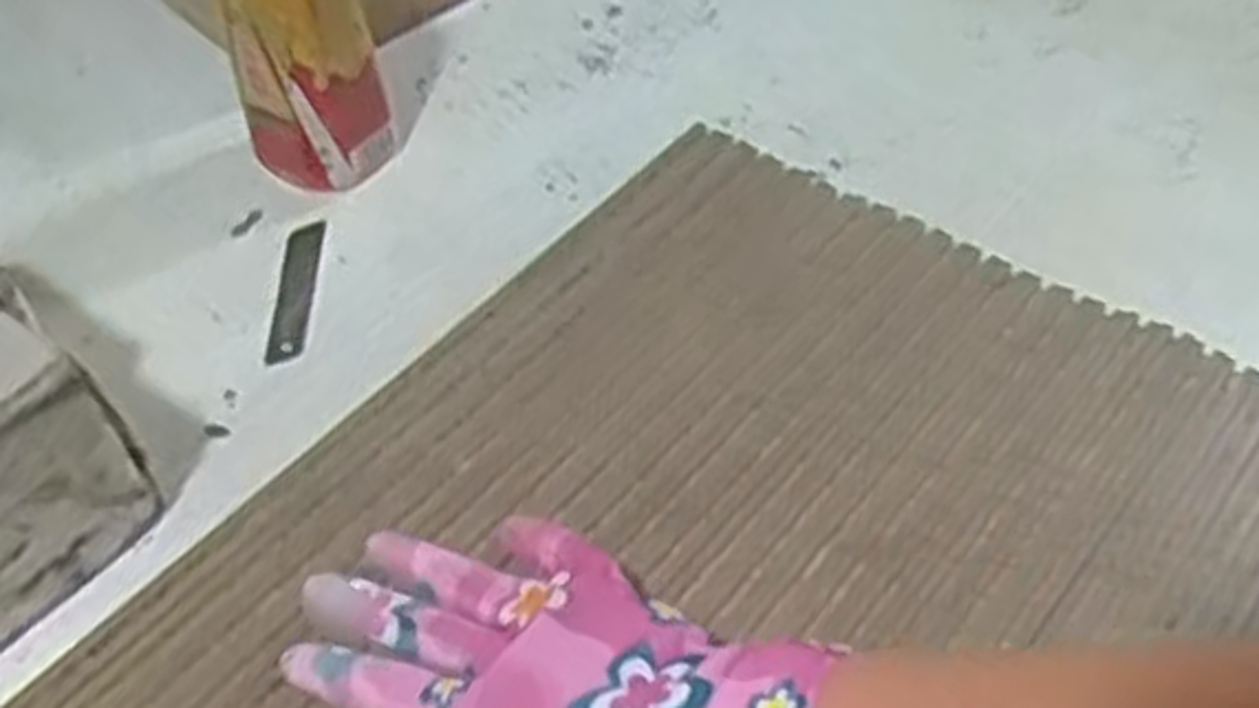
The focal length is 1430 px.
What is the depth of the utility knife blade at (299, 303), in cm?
71.7
